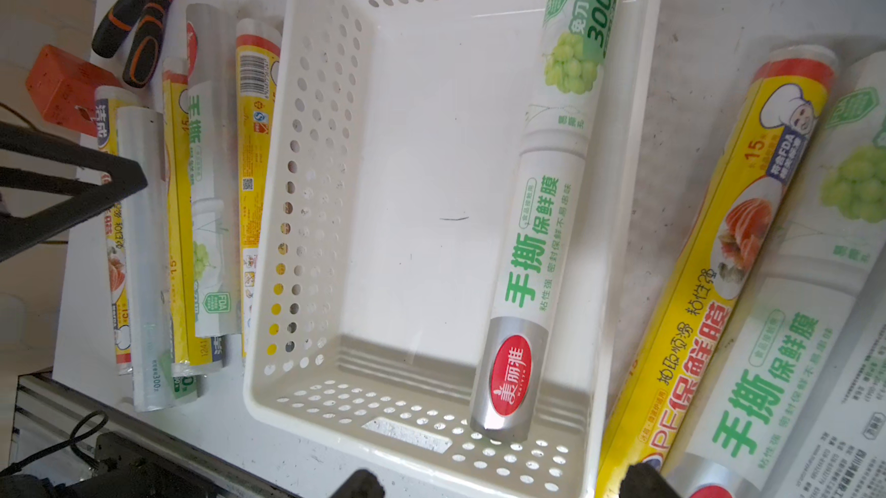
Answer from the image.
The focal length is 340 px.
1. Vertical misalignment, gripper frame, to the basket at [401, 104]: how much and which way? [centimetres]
9.7 up
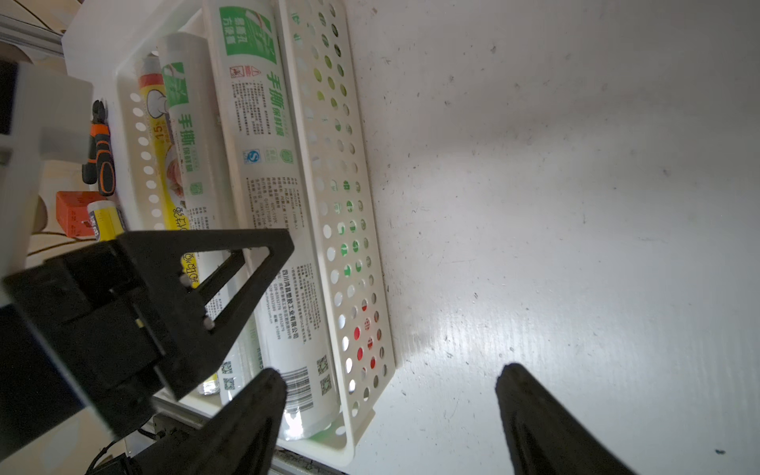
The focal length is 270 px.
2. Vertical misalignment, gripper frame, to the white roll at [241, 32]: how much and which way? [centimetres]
12.1 up
